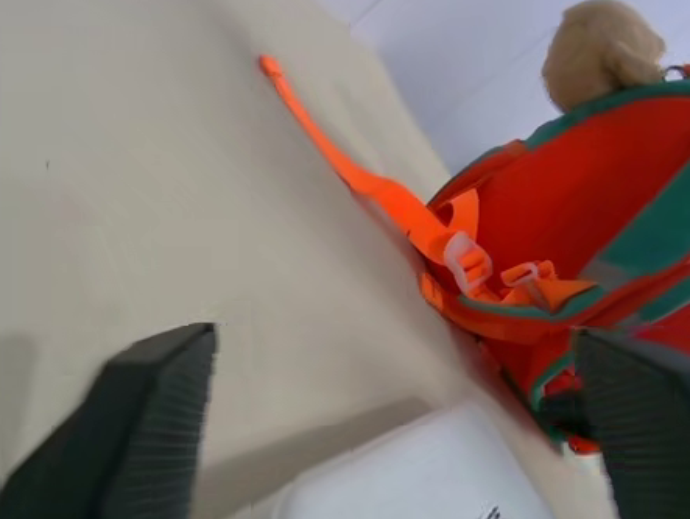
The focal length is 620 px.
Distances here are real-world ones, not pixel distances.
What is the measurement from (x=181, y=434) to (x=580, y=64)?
0.419 metres

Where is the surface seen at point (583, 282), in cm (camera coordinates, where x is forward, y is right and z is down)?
(37.7, 14.7, 1.5)

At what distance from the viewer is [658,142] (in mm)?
395

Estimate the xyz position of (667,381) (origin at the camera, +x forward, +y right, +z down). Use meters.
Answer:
(0.075, 0.040, 0.015)

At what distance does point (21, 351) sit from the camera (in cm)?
14.1

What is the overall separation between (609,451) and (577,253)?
33.7 centimetres

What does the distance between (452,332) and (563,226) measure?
0.347 ft

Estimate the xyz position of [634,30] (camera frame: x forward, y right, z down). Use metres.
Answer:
(0.415, 0.193, -0.152)

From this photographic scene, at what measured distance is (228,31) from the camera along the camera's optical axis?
417 millimetres

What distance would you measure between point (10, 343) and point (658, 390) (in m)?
0.133

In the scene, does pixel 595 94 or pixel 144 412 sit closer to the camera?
pixel 144 412

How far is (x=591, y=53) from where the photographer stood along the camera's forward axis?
418 millimetres

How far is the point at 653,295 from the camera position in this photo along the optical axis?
1.195 ft

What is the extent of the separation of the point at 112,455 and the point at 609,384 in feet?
0.235

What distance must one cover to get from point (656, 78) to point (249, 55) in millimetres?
270

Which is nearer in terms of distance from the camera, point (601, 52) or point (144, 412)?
point (144, 412)

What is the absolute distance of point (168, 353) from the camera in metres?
0.082

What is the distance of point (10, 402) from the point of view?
0.131 metres

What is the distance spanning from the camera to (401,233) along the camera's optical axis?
1.573ft

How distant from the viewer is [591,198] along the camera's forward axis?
41.1 cm
